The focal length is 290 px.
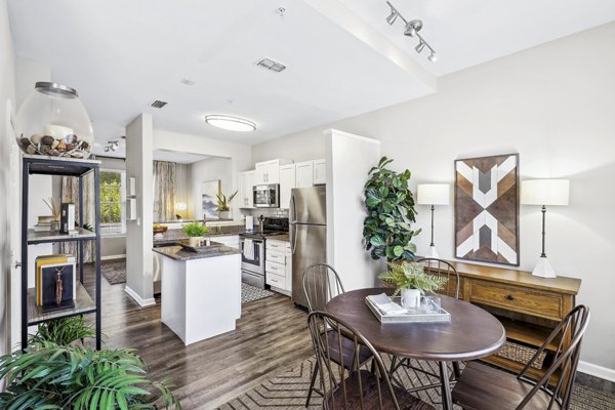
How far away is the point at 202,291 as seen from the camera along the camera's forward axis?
3053mm

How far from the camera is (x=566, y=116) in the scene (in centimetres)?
256

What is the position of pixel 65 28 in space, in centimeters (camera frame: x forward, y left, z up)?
(215, 180, 131)

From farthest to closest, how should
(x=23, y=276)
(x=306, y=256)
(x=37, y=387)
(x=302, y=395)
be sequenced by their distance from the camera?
(x=306, y=256), (x=302, y=395), (x=23, y=276), (x=37, y=387)

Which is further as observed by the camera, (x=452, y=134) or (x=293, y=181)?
(x=293, y=181)

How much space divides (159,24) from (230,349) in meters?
2.87

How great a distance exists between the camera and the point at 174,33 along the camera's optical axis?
2197 mm

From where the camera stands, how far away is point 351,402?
4.81 ft

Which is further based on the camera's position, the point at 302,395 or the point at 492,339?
the point at 302,395

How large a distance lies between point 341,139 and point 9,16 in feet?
9.38

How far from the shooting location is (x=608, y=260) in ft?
7.77

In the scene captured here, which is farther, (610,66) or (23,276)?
(610,66)

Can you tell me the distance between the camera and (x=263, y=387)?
2.28 meters

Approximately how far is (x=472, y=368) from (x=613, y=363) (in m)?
1.63

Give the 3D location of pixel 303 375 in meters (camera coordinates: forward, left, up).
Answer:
(2.45, 0.03, -1.44)

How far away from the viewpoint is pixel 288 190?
4934 mm

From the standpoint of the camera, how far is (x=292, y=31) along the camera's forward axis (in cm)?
214

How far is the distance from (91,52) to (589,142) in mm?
4310

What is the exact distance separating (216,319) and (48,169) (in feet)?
6.76

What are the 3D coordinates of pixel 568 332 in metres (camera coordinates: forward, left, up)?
(2.20, -1.97, -0.97)

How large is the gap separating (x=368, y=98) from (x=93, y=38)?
2767mm

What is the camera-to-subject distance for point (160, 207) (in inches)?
320

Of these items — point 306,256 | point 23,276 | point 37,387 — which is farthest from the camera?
point 306,256
